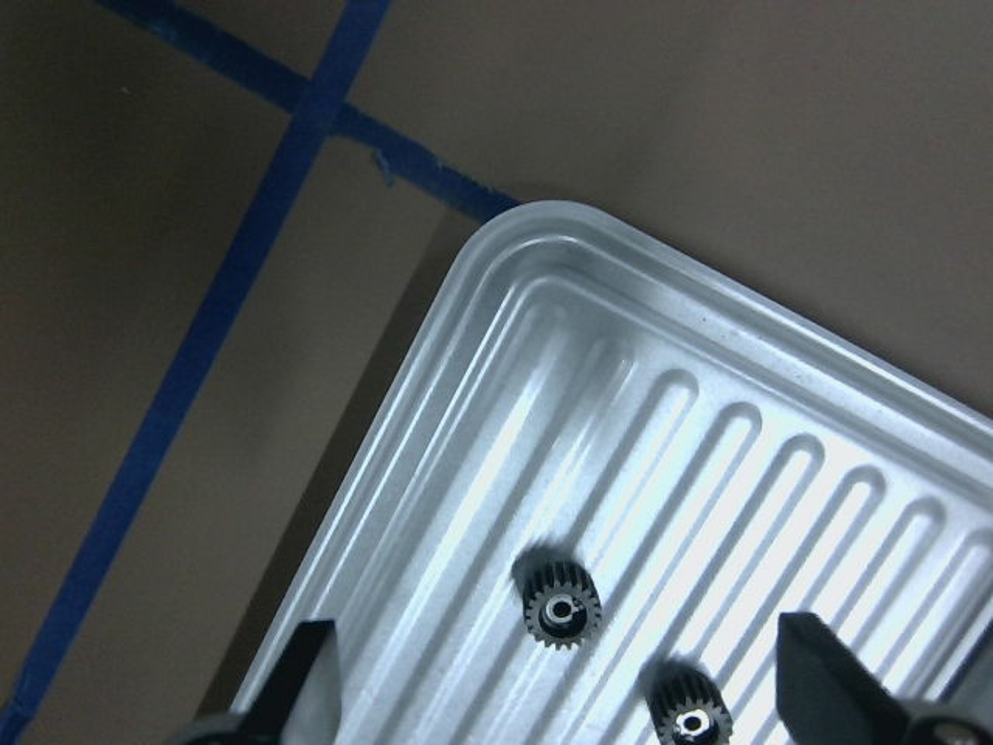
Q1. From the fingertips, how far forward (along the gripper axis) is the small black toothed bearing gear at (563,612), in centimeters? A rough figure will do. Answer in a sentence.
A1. To be level with the small black toothed bearing gear at (563,612), the gripper must still advance 4 cm.

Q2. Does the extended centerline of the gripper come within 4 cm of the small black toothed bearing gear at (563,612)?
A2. Yes.

